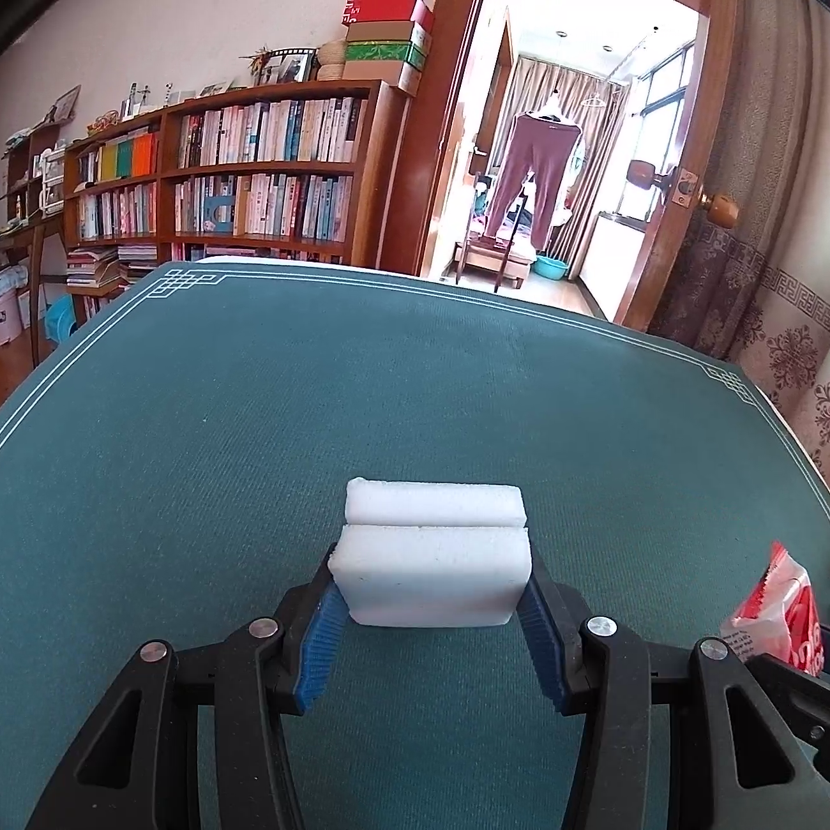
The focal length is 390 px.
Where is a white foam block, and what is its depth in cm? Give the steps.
Position in the image: (433, 556)
Endpoints: (332, 575), (528, 578)
Size in the image = sqrt((528 - 332)^2 + (578 - 575)^2) = 196 px
Physical size: about 5.1 cm
Distance from the camera = focal length * physical size / size in the image = 390 * 5.1 / 196 = 10.1 cm
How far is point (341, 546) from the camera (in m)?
0.098
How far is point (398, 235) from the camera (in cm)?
115.0
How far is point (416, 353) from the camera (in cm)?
28.1
